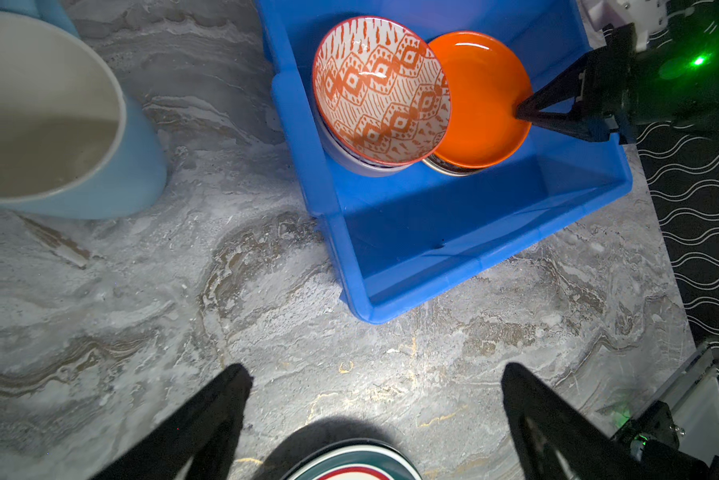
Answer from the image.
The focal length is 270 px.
Going by the photo, to move the orange plate located at (488,81) to where the orange-patterned bowl located at (379,84) is, would you go right or left?
=> Left.
Which way, right or left, should the pale blue mug be shifted to be centred horizontally in the image?
=> Right.
Which is true of the pale blue mug compared with the orange plate located at (488,81): it is farther from the camera, or it is closer to the camera?
=> Closer.
To widen the gap from the orange plate located at (488,81), which vertical direction should the gripper move in the picture?
=> Down.
does moving the pale blue mug to the orange-patterned bowl located at (379,84) mean bringing it closer to the camera or farther from the camera?
=> Farther.
